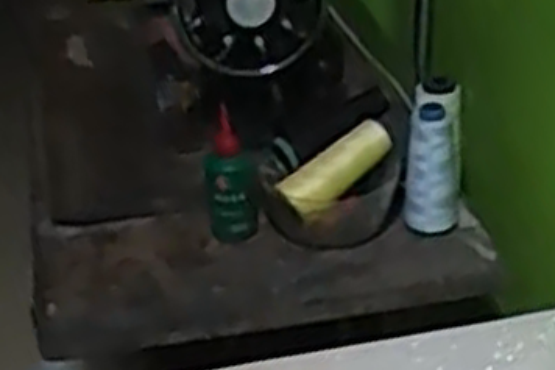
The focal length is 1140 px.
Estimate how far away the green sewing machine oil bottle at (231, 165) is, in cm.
99.3
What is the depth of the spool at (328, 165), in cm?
99.0
